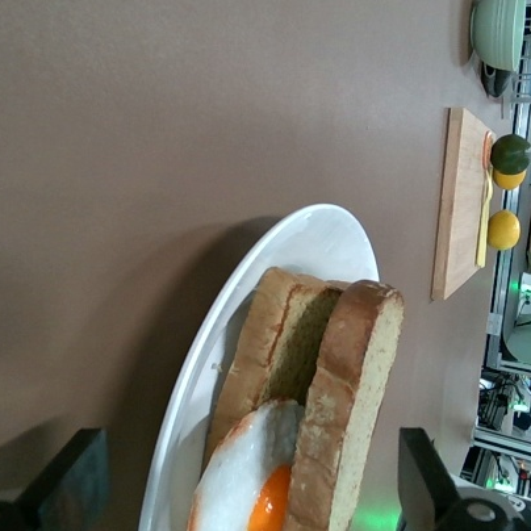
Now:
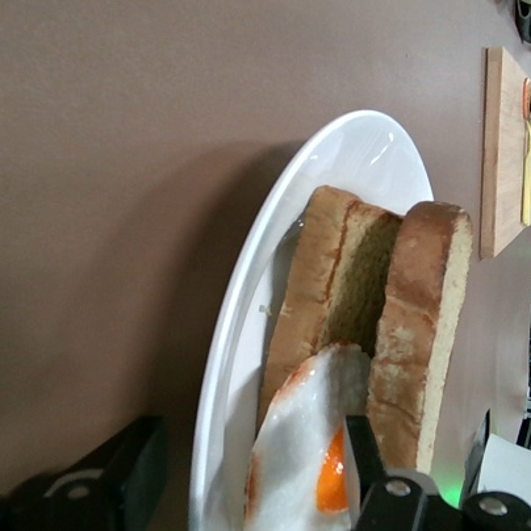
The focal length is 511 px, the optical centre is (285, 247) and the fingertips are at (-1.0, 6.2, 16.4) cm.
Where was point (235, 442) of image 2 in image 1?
[183, 477]
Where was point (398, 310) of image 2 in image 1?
[325, 380]
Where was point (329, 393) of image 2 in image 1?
[265, 443]
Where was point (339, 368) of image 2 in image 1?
[276, 421]
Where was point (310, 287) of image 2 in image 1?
[256, 352]
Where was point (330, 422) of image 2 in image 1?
[264, 468]
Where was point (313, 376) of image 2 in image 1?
[251, 429]
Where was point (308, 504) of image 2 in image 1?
out of view
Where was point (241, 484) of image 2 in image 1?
[183, 519]
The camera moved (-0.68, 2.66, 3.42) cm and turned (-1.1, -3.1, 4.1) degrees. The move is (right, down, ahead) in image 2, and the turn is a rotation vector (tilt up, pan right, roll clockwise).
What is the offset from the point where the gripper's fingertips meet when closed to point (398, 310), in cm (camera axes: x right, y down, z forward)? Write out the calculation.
In image 1: (325, 380)
Lens distortion: small
Without the rotation = (325, 380) rotated by (1.1, 3.1, -4.1) degrees = (362, 366)
Parallax in y = 366 - 310 = 56 px
Pixels from centre = 366 - 247 = 119 px
Depth = (focal length · move down - pixels from centre · move ahead) / parallax = (511 · 2.66 - 119 · 3.42) / 56 = (1359.26 - 406.98) / 56 = 952.28 / 56 = 17.0 cm
Right of the camera = (x - centre x) · depth / focal length = (398 - 285) · 17.0 / 511 = 3.8 cm
Down from the camera = (y - centre y) · depth / focal length = (310 - 247) · 17.0 / 511 = 2.1 cm
From the fingertips = (right, down, depth) - fingertips = (3.8, 2.1, 17.0) - (-1.0, 6.2, 16.4) = (4.8, -4.1, 0.6) cm
Would the fingertips close on that exact spot? no
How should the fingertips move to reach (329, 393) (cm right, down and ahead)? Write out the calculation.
In image 1: (265, 443)
Lens distortion: small
Without the rotation = (265, 443) rotated by (1.1, 3.1, -4.1) degrees = (306, 432)
Parallax in y = 432 - 393 = 39 px
Pixels from centre = 432 - 247 = 185 px
Depth = (focal length · move down - pixels from centre · move ahead) / parallax = (511 · 2.66 - 185 · 3.42) / 39 = (1359.26 - 632.7) / 39 = 726.56 / 39 = 18.6 cm
Right of the camera = (x - centre x) · depth / focal length = (329 - 285) · 18.6 / 511 = 1.6 cm
Down from the camera = (y - centre y) · depth / focal length = (393 - 247) · 18.6 / 511 = 5.3 cm
From the fingertips = (right, down, depth) - fingertips = (1.6, 5.3, 18.6) - (-1.0, 6.2, 16.4) = (2.6, -0.9, 2.2) cm
Would the fingertips close on that exact spot? no
